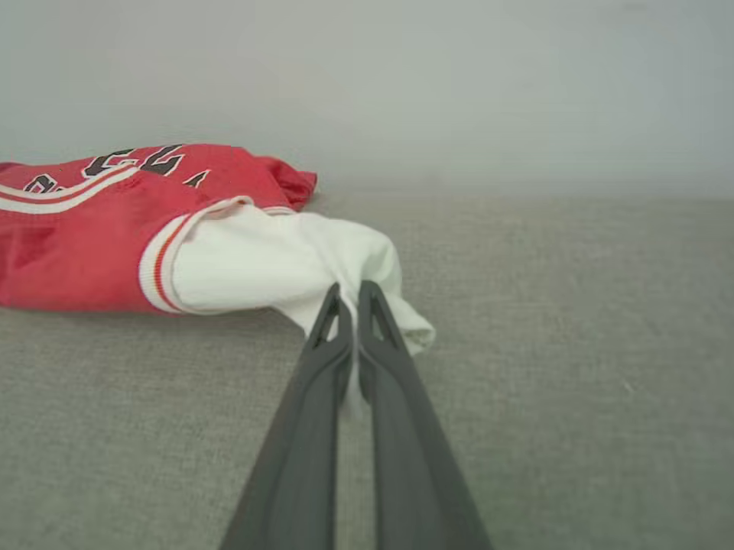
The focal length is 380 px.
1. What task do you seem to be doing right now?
I seem to be handling a garment, perhaps to fold or move it.
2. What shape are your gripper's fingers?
Long and tapering towards the tips
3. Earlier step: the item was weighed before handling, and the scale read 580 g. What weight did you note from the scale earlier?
580 g
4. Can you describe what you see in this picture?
Two dark gripper fingers pinch a piece of white fabric attached to a red garment with white trim and dark lettering, lying on a grey surface in front of a pale, plain background.
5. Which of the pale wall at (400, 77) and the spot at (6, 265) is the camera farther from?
the pale wall at (400, 77)
